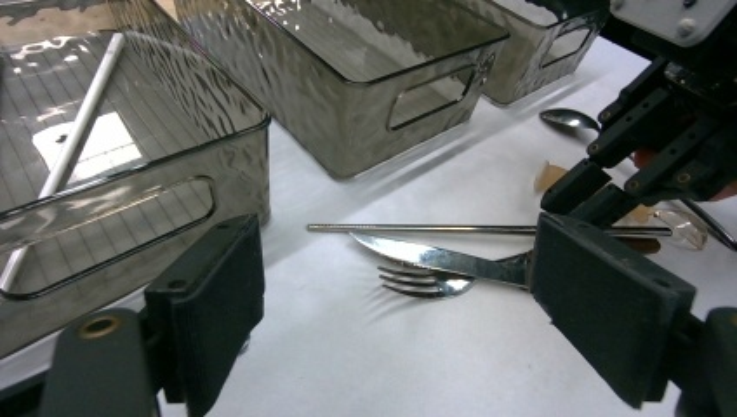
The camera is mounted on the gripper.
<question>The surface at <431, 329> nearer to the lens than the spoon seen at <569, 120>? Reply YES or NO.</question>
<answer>YES</answer>
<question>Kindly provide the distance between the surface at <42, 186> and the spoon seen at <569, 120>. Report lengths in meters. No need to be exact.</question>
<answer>0.40m</answer>
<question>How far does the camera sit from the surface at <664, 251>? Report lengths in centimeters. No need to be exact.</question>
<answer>26cm</answer>
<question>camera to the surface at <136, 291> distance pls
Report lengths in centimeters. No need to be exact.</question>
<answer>19cm</answer>
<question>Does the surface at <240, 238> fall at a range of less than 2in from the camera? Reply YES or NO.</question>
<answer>NO</answer>
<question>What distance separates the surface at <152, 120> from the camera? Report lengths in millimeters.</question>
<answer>265mm</answer>
